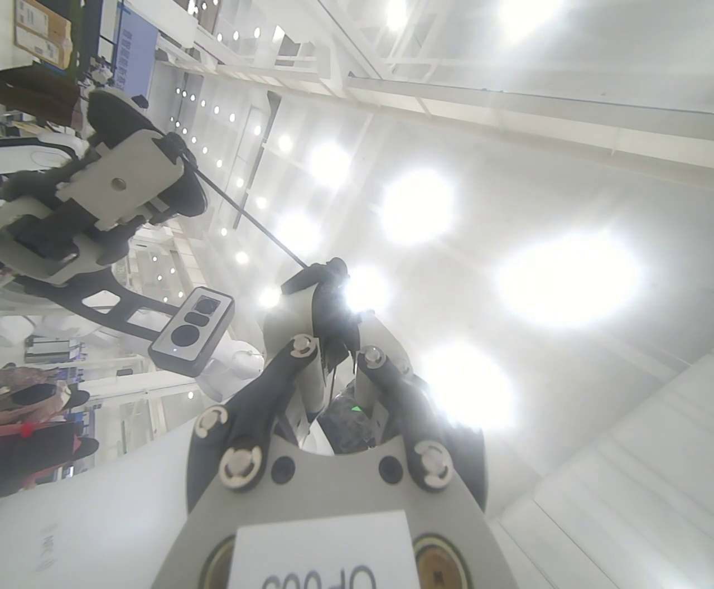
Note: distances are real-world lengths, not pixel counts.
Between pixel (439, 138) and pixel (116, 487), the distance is 503 cm.
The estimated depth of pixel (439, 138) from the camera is 407 cm.
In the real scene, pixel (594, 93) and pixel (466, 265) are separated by 223 cm, point to point.
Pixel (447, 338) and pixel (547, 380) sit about 143 cm from each other.
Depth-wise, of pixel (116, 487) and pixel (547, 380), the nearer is pixel (116, 487).
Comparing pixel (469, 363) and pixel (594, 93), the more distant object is pixel (469, 363).
